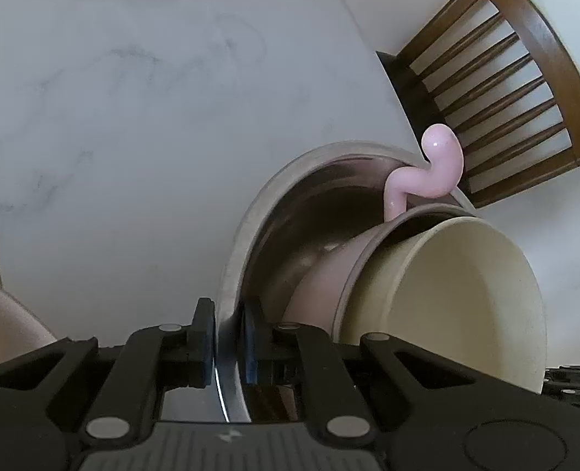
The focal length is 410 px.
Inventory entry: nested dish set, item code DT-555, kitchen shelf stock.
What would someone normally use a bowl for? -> holding food
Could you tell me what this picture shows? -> A gripper's dark fingers are near a stack of nested dishes, one with a curly pink handle, on a pale marbled table with a slatted wooden piece beyond it.
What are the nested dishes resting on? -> a marble-patterned tabletop
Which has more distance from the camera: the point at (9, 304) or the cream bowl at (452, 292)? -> Of the cream bowl at (452, 292) and the point at (9, 304), the one with the larger depth is the cream bowl.
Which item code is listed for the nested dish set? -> The item code listed is DT-555.
